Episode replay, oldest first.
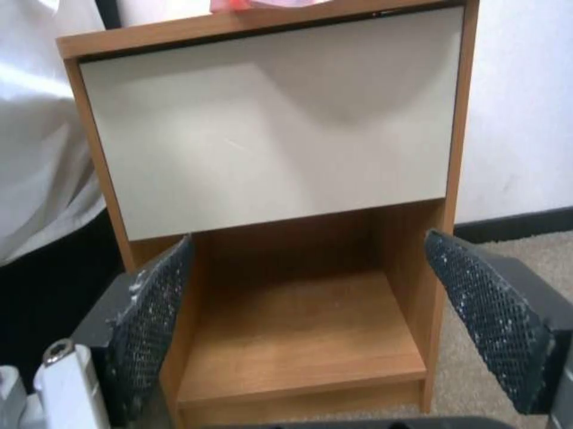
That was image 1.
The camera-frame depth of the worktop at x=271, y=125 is 11.9 inches.
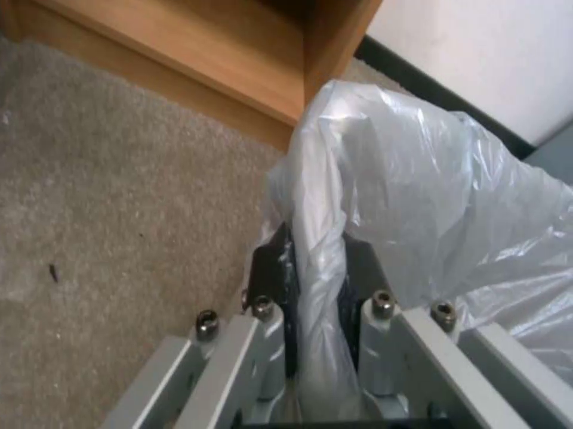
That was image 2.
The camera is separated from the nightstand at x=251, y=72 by 17.1 inches.
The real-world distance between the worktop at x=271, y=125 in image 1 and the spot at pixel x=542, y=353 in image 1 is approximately 10.4 inches.
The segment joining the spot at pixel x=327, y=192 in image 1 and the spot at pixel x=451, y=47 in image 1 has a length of 6.4 inches.
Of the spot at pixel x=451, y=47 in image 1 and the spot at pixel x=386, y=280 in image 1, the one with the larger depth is the spot at pixel x=386, y=280 in image 1.
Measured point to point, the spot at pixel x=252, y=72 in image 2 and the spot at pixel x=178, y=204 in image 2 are 7.3 inches apart.
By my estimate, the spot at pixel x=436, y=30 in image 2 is 26.9 inches from the camera.
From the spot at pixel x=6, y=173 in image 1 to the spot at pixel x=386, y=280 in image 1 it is 22.3 inches.
